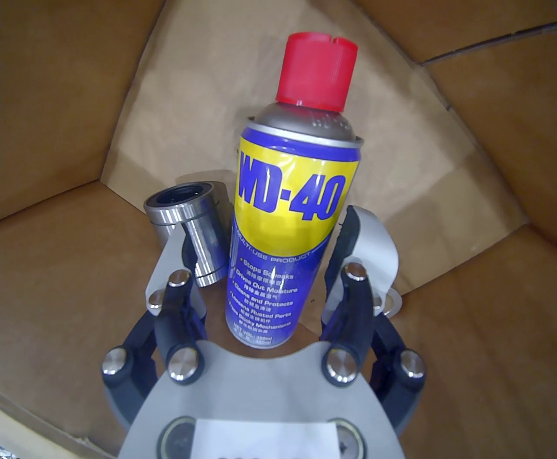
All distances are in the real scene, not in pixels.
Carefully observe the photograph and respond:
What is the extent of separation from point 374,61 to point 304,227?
0.349 feet

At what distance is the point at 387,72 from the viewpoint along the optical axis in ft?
0.376

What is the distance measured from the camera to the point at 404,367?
2.70 inches

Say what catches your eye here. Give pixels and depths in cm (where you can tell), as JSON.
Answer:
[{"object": "small metal ring", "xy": [394, 302]}, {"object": "blue-and-yellow spray can", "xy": [292, 208], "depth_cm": 9.9}, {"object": "short steel cylinder", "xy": [191, 222], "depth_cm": 14.1}]

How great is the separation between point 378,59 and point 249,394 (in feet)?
0.548

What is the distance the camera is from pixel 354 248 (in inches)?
3.38

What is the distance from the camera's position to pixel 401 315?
0.599ft

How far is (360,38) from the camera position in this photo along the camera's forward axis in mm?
109

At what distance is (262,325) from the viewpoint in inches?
5.68

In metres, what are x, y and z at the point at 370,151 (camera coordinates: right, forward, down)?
(0.068, 0.138, -0.049)

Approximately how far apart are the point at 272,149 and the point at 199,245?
93 mm

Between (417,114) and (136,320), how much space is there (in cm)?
22.8

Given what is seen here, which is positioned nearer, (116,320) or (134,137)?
(116,320)

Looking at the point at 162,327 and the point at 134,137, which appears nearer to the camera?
the point at 162,327

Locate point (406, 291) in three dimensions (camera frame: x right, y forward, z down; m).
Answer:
(0.129, 0.189, 0.064)

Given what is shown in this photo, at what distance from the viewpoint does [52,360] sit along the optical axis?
10.0 cm

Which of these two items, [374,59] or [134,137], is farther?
[134,137]

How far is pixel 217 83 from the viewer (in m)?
0.134
